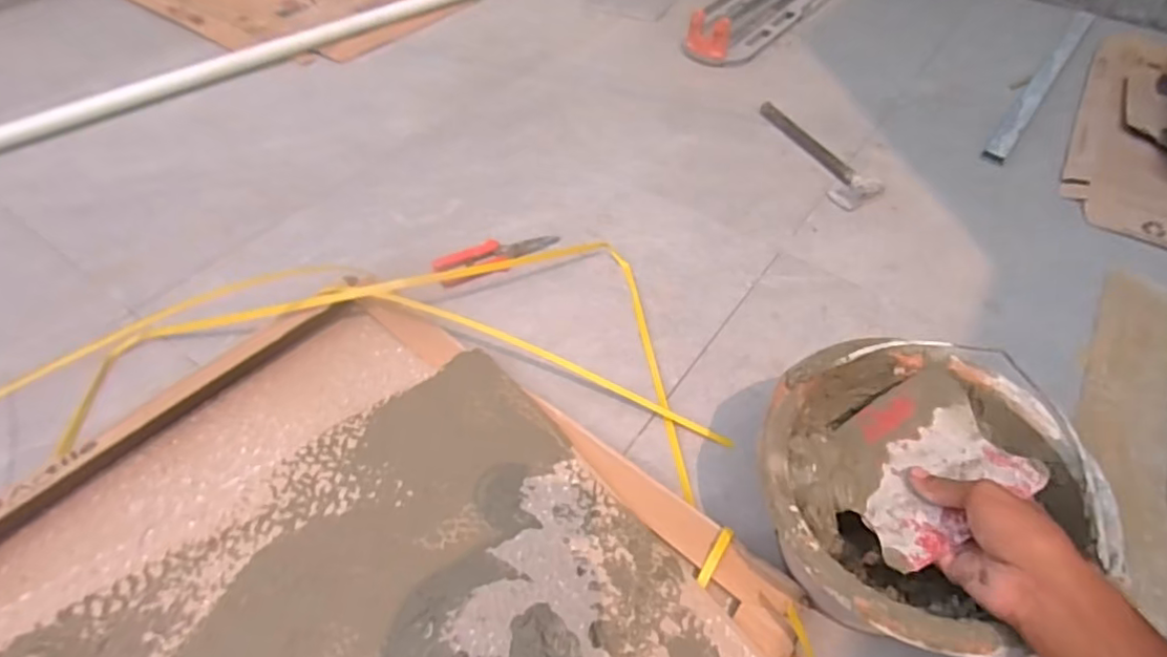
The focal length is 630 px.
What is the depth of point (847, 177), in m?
0.998
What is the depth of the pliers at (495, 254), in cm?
84.4
